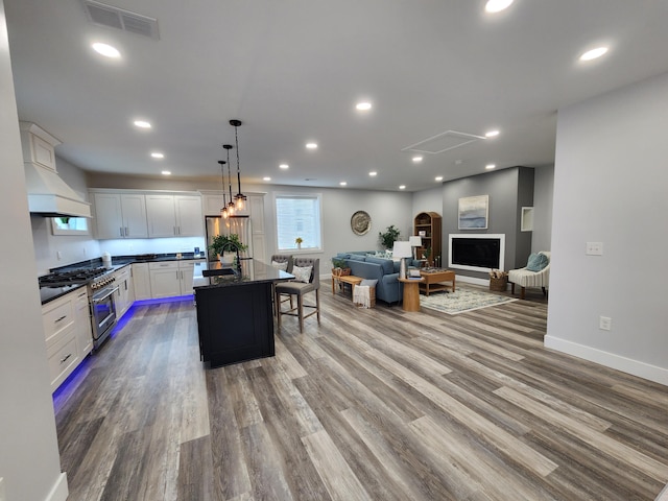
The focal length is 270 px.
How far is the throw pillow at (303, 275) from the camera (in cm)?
439.1
